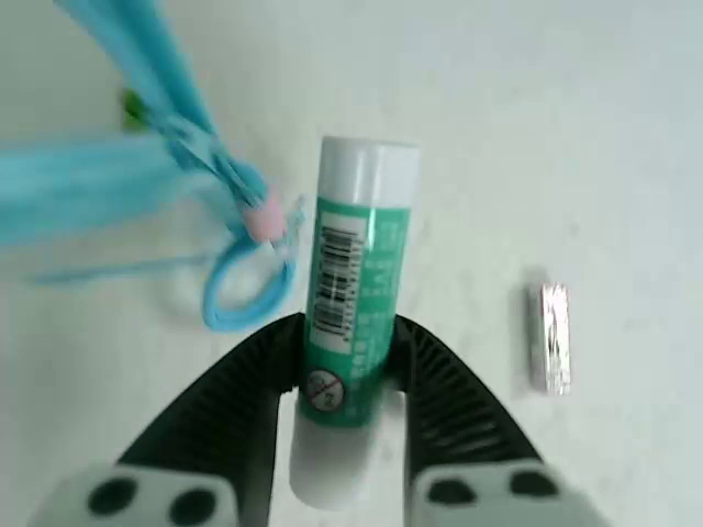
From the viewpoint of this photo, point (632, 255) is twelve inches away.
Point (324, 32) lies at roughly eleven inches from the camera.
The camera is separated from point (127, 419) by ten inches.
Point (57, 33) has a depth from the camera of ten inches.
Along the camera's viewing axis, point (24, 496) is ten inches out.
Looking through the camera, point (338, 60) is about eleven inches away.
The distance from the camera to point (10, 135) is ten inches.
